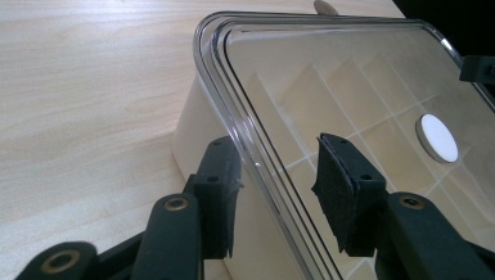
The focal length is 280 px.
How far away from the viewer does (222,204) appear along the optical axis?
2.86 inches

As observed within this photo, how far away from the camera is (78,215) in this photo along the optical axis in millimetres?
142

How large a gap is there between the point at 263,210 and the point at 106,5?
0.201 m

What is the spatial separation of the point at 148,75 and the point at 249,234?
13.7 cm

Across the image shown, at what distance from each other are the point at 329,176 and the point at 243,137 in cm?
3.3

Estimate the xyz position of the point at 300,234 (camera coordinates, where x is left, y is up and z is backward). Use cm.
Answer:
(-1.9, -3.3, -9.8)

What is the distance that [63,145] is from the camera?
154mm

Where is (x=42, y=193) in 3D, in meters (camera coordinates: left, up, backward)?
(0.103, -0.027, -0.140)

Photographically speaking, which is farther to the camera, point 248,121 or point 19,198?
point 19,198

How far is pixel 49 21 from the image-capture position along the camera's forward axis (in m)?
0.185

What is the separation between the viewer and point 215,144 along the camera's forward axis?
9.5 centimetres

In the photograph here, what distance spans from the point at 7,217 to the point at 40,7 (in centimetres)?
14.0

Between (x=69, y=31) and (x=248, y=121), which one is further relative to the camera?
(x=69, y=31)

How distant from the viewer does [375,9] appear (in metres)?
0.474

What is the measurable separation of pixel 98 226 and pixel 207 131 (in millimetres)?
78

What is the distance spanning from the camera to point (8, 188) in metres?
0.135

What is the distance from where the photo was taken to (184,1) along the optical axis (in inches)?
10.04

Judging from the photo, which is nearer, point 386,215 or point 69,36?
point 386,215

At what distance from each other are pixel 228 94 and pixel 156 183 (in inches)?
3.58

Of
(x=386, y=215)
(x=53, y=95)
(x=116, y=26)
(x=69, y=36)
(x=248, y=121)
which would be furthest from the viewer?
(x=116, y=26)

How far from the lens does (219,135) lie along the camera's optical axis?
115 millimetres

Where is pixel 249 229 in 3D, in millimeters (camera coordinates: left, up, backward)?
(-1, -40, -124)

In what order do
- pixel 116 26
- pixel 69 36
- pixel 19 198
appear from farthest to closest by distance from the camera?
pixel 116 26, pixel 69 36, pixel 19 198
